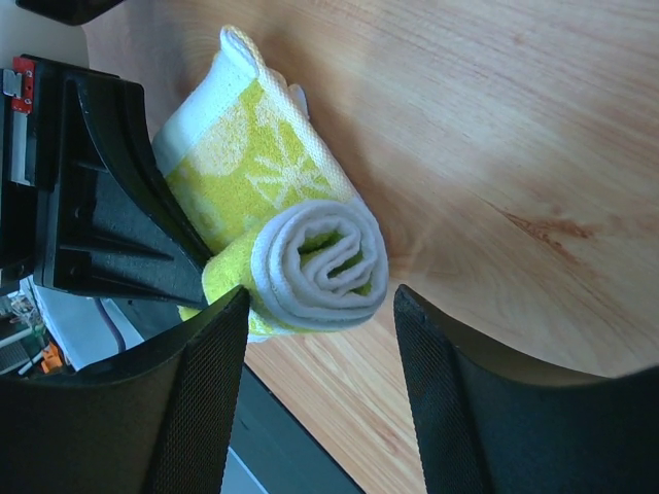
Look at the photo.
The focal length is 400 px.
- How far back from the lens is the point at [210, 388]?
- 10.1 cm.
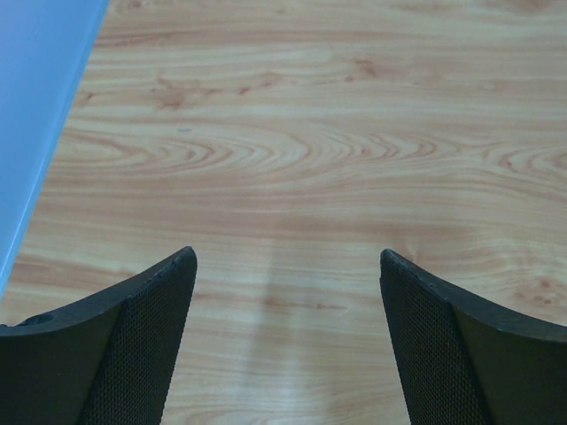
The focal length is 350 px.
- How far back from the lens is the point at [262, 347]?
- 24.1 cm.
